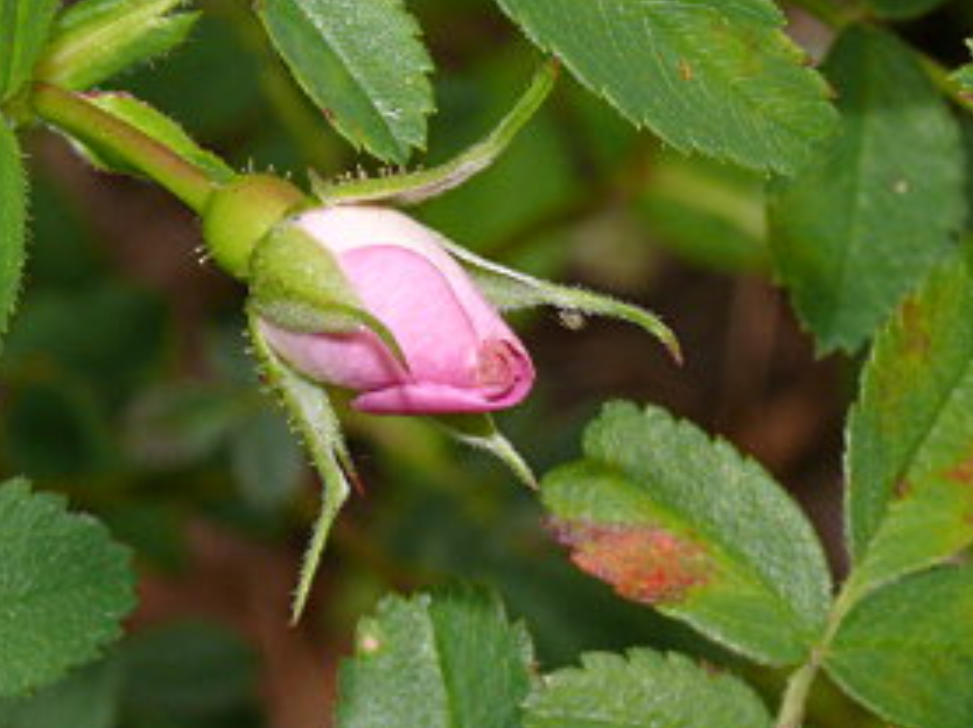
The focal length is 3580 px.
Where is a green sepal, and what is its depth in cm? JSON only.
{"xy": [313, 446], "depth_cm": 19.5}
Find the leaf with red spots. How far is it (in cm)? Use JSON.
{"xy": [957, 407], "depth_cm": 23.0}
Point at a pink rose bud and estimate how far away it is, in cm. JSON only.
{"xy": [414, 316], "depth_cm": 18.9}
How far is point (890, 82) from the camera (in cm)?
25.6
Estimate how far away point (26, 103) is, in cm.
20.2
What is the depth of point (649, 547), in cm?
22.6
